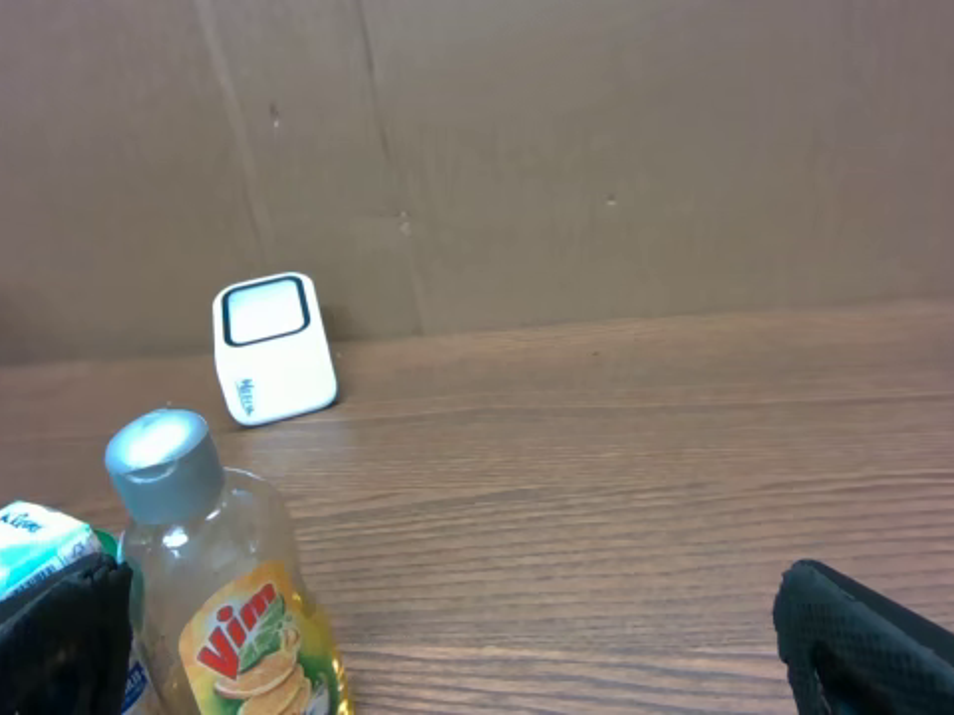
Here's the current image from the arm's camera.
Prompt: does the tool need to go right to center on the bottle
Answer yes or no.
Response: no

Prompt: From the fingertips, how far forward (along the gripper axis) is the bottle?
Response: ~3.2 in

Prompt: To aim straight at the bottle, how far up or down in the end effector's frame should the gripper travel?
Response: 4.3 in down

